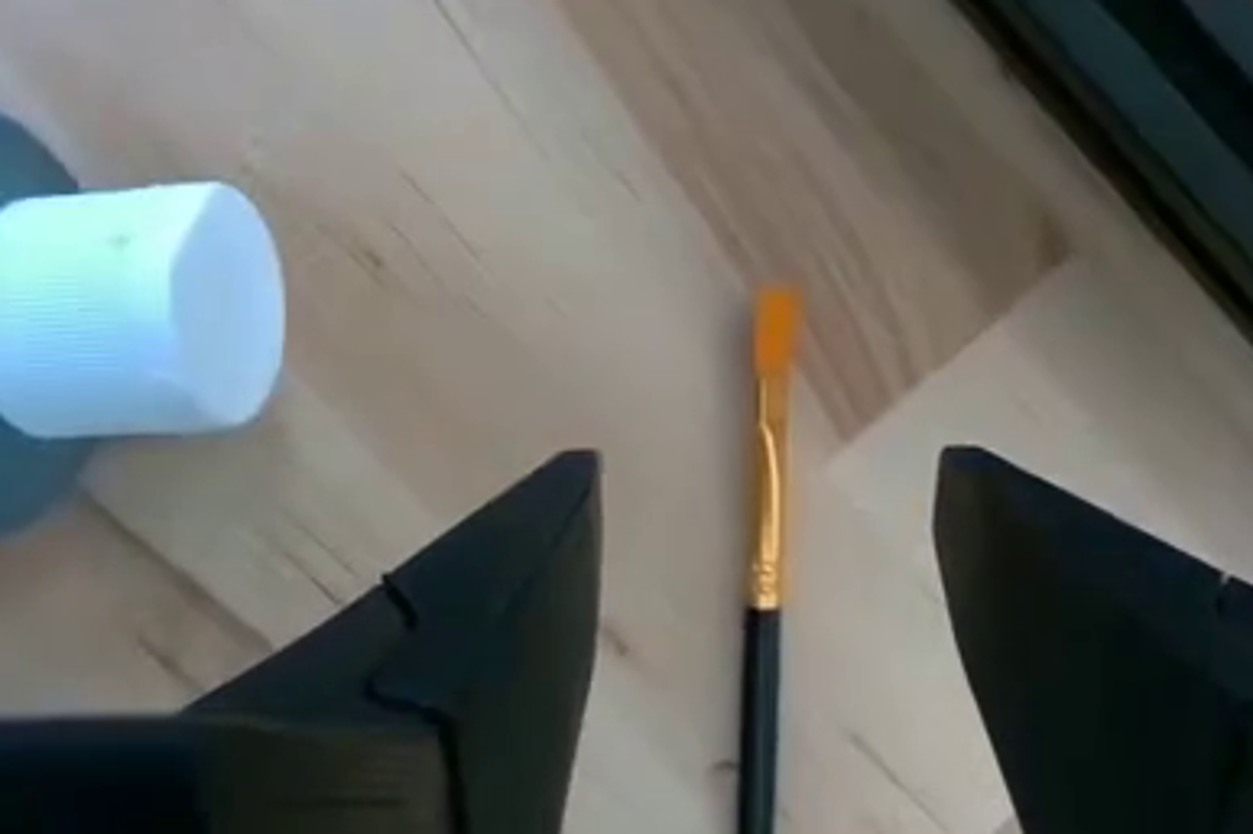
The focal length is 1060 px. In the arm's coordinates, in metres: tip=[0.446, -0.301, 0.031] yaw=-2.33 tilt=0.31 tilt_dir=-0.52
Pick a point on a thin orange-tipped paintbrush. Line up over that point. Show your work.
Thin orange-tipped paintbrush: at (774, 300)
Spot straight below the gripper: (792, 447)
Offset right in the picture: about -0.003 m
Offset up in the picture: about 0.019 m
Picture right, in the arm's axes = (cos(yaw), sin(yaw)) = (cos(-2.33), sin(-2.33)) = (-0.688, -0.725)
Picture up, in the arm's axes = (-sin(yaw), cos(yaw)) = (0.725, -0.688)
Move = offset right * picture right + offset up * picture up = -0.003 * (-0.688, -0.725) + 0.019 * (0.725, -0.688) = (0.016, -0.011) m
Goal = tip + move = (0.446, -0.301) + (0.016, -0.011) = (0.462, -0.312) m
Length of the move = sqrt(0.016^2 + (-0.011)^2) = 0.019 m
Lined up before the move (within 0.02 m)? 0.019 < 0.02, so yes
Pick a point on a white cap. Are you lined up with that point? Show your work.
White cap: at (124, 300)
Spot straight below the gripper: (792, 447)
Offset right in the picture: about -0.069 m
Offset up in the picture: about 0.020 m
Picture right, in the arm's axes = (cos(yaw), sin(yaw)) = (cos(-2.33), sin(-2.33)) = (-0.688, -0.725)
Picture up, in the arm's axes = (-sin(yaw), cos(yaw)) = (0.725, -0.688)
Move = offset right * picture right + offset up * picture up = -0.069 * (-0.688, -0.725) + 0.020 * (0.725, -0.688) = (0.062, 0.036) m
Goal = tip + move = (0.446, -0.301) + (0.062, 0.036) = (0.508, -0.265) m
Length of the move = sqrt(0.062^2 + 0.036^2) = 0.072 m
Lined up (within 0.02 m)? 0.072 >= 0.02, so no
